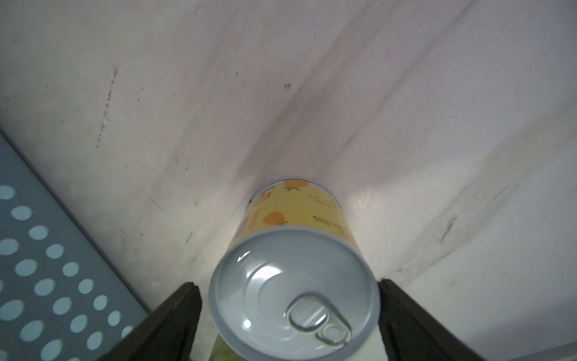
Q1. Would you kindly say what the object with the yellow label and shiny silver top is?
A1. It is a can with a ring-pull lid.

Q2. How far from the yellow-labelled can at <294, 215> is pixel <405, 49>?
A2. 4.3 inches.

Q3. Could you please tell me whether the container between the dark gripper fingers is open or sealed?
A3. It is sealed.

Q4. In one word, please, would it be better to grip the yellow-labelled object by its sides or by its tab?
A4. Sides

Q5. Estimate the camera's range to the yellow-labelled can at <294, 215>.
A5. 3.5 inches.

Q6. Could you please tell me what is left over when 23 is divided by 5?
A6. A remainder of three

